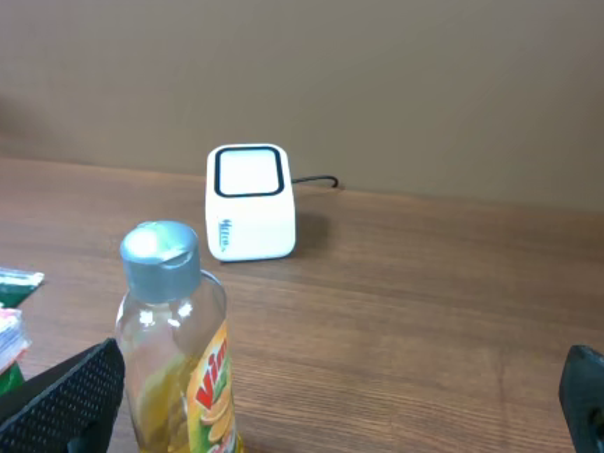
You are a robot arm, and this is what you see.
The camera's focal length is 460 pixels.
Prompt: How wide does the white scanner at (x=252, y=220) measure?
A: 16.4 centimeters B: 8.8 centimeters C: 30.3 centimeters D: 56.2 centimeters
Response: B

